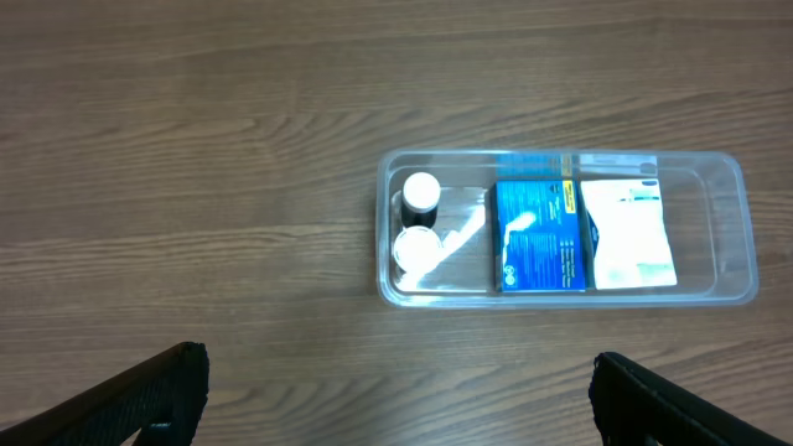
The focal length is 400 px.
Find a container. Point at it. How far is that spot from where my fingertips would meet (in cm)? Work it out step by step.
Where the fingertips would meet: at (394, 366), depth ≈ 9.5 cm
Container: at (734, 175), depth ≈ 34.8 cm
Forward = object depth - fingertip depth = 34.8 - 9.5 = 25.3 cm
Right of the fingertips ≈ 29.5 cm
Down from the fingertips ≈ -7.7 cm
Total distance = √(forward² + right² + down²) = √(25.3² + 29.5² + (-7.7)²) = 39.6 cm
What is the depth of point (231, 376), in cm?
39.7
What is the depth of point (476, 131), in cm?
45.1
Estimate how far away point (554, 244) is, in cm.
39.6
